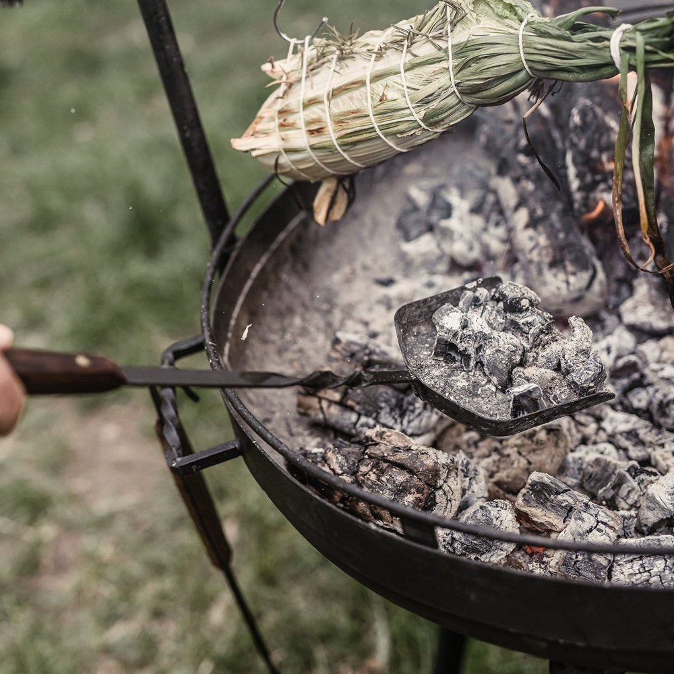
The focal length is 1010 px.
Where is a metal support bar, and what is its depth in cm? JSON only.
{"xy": [204, 458], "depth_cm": 68.4}
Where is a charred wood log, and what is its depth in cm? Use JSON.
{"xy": [396, 476], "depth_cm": 67.9}
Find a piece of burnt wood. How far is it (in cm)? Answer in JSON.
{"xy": [533, 215], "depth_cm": 84.5}
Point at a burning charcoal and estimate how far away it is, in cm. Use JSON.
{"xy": [370, 410], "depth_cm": 76.2}
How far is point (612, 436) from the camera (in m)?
0.75
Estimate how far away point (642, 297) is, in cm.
81.8
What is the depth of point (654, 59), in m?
0.61
